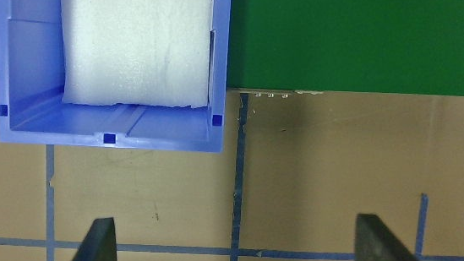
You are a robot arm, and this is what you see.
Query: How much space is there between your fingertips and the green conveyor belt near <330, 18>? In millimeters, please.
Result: 296 millimeters
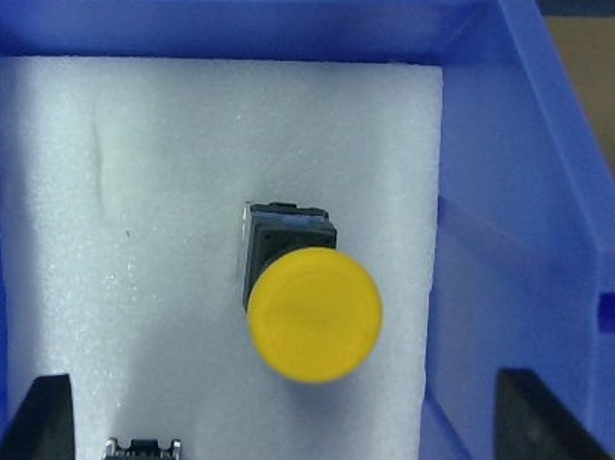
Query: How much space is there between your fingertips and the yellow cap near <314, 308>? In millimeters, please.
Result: 38 millimeters
